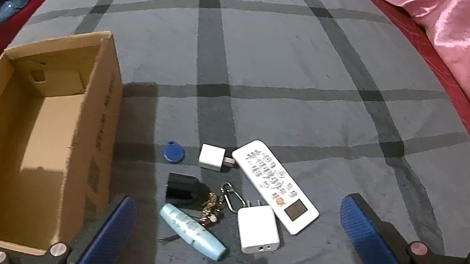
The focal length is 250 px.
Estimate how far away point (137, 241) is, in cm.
25.2
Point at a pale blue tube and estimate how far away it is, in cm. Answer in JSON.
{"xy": [192, 232], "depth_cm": 25.4}
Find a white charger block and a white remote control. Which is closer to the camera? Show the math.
White charger block: at (259, 230), depth: about 26.3 cm
White remote control: at (275, 185), depth: about 30.7 cm
Depths: 26.3 < 30.7
Answer: white charger block
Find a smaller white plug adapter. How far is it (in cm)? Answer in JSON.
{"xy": [213, 158], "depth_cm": 31.5}
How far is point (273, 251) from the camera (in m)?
0.26
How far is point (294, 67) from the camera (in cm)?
46.1
